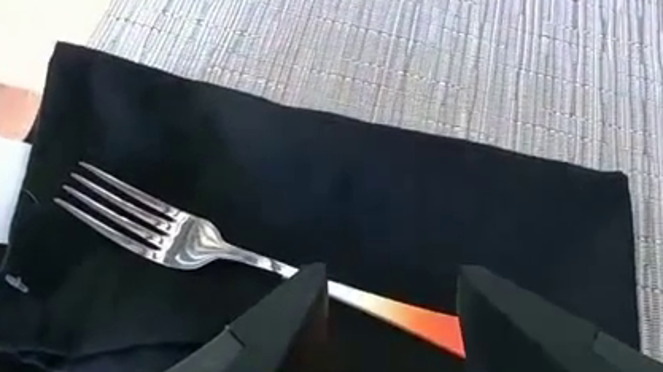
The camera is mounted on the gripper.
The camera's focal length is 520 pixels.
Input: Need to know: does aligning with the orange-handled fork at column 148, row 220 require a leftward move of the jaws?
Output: yes
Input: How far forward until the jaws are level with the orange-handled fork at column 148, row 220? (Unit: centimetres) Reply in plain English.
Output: The axial distance from the jaws to the orange-handled fork at column 148, row 220 is 7.7 centimetres.
